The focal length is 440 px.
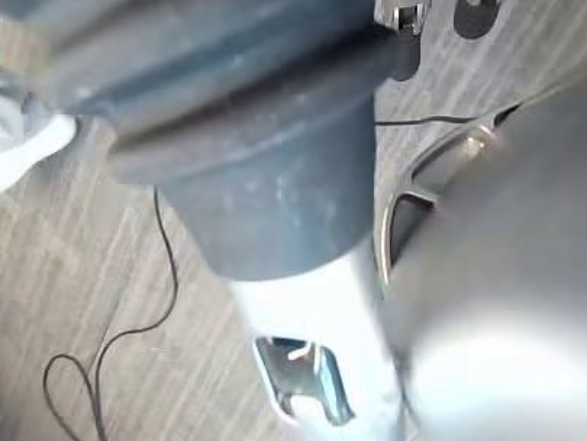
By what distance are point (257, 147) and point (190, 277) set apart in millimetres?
739

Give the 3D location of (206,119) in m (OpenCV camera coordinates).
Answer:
(-0.012, -0.014, 0.059)

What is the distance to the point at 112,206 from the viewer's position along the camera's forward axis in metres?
0.826

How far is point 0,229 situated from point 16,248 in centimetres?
6.7

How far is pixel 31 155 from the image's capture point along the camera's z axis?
2.687 ft

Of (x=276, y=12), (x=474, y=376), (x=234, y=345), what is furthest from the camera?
(x=234, y=345)

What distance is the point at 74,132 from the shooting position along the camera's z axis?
33.38 inches

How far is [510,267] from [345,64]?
78 millimetres

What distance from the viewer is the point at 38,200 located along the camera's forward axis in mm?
905

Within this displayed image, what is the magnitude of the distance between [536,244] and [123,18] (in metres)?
0.104

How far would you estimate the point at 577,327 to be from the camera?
9.3 centimetres

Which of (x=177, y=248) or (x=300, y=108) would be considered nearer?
(x=300, y=108)

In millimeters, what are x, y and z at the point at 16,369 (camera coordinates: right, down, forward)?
(-608, 327, 946)

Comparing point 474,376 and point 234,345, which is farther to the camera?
point 234,345

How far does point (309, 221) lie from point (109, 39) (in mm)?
38

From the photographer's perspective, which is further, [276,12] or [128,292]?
[128,292]

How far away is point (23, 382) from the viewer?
36.87 inches

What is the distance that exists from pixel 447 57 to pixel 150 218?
55.4cm

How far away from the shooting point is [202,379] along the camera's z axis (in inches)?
30.13

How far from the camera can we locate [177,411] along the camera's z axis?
78.9cm

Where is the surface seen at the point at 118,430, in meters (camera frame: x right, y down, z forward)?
(-0.337, 0.402, 0.842)

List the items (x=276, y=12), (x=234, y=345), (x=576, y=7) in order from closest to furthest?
(x=276, y=12) < (x=576, y=7) < (x=234, y=345)

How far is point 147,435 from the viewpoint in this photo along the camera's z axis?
2.677 feet
